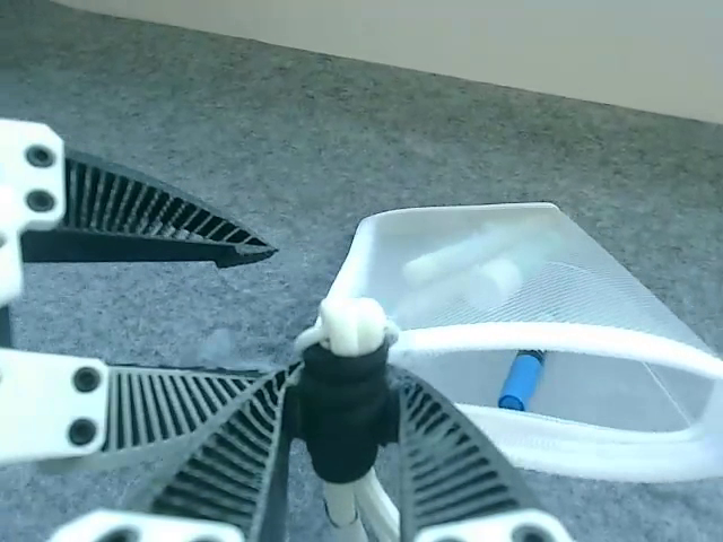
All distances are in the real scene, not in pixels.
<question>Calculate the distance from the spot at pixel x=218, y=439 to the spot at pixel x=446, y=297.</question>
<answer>17.7 centimetres</answer>
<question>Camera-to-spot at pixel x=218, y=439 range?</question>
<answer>8.9 centimetres</answer>
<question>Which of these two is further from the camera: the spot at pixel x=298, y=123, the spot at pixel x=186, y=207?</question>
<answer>the spot at pixel x=298, y=123</answer>
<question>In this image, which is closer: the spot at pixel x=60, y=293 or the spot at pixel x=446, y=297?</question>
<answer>the spot at pixel x=446, y=297</answer>
